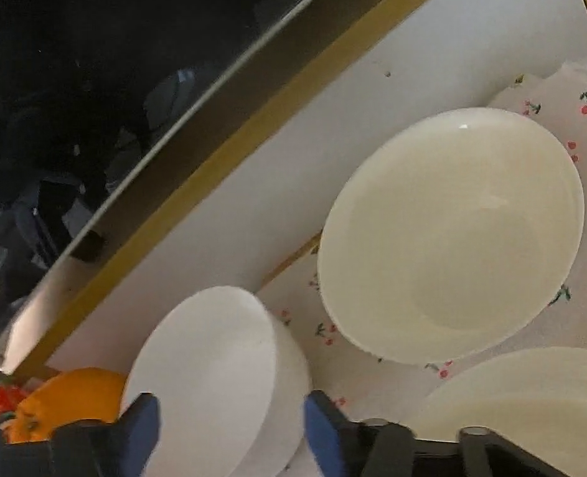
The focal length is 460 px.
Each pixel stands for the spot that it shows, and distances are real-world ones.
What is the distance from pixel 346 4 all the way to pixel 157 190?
155mm

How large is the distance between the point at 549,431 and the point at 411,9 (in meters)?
0.204

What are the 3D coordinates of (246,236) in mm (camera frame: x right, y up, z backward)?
(-28, 1, -282)

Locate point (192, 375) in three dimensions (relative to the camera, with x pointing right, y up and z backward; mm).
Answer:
(-55, -75, -243)

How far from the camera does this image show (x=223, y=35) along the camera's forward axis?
0.552 ft

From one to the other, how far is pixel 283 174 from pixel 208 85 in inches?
3.60

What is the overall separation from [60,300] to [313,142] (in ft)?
0.685

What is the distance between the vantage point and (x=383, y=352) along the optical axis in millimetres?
164

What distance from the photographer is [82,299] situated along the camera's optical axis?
28.9cm

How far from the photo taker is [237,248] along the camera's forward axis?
0.285m

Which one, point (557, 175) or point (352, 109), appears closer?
point (557, 175)

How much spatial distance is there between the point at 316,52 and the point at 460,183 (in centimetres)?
9.7

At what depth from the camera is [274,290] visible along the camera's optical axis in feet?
0.928

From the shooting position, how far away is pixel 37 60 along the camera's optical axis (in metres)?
0.154

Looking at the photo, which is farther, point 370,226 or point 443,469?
point 370,226

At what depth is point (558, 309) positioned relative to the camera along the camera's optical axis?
0.544 feet

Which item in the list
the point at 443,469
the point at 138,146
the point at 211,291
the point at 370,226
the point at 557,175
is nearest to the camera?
the point at 443,469

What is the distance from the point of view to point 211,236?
27.7cm

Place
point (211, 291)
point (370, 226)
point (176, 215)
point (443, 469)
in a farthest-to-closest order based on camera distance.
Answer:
point (176, 215) → point (211, 291) → point (370, 226) → point (443, 469)

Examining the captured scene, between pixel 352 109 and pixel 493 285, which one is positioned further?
pixel 352 109

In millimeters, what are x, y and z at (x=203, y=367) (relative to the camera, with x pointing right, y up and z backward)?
(-48, -70, -243)

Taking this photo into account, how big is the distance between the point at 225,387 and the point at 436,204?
145 mm

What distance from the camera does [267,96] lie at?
0.782ft
